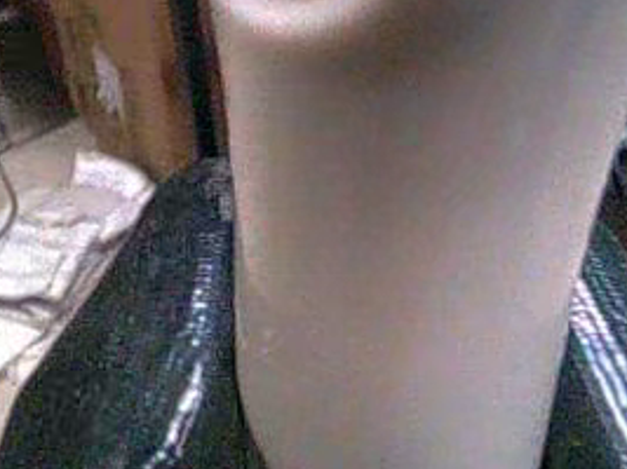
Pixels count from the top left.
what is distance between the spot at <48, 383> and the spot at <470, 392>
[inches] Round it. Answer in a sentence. Going straight from the spot at <48, 383> to the spot at <470, 392> covers 1 inch.
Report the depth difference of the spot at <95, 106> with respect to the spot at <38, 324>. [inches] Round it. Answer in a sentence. The range offset of the spot at <95, 106> beyond the spot at <38, 324> is 9 inches.
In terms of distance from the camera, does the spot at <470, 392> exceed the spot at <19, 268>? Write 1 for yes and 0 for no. 0
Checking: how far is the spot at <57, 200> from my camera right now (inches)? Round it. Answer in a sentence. The distance between the camera and the spot at <57, 200> comes out to 44 inches.
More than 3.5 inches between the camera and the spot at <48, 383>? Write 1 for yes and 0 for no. 0
